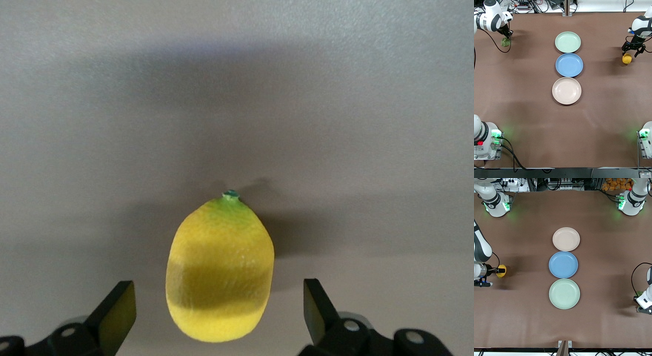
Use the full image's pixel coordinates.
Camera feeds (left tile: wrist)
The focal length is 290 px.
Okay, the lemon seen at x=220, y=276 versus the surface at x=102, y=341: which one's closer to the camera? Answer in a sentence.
Between the lemon seen at x=220, y=276 and the surface at x=102, y=341, the one that comes first in depth is the surface at x=102, y=341.
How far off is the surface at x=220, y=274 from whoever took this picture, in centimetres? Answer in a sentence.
The surface at x=220, y=274 has a depth from the camera of 13.9 centimetres.
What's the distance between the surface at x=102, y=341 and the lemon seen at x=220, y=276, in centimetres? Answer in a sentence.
The estimated distance from the lemon seen at x=220, y=276 to the surface at x=102, y=341 is 5.5 centimetres.
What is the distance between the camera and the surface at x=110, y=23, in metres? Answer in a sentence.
The estimated depth of the surface at x=110, y=23 from the camera is 0.151 metres.
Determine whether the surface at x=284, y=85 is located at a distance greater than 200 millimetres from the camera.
no
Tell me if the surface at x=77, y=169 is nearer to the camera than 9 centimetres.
no
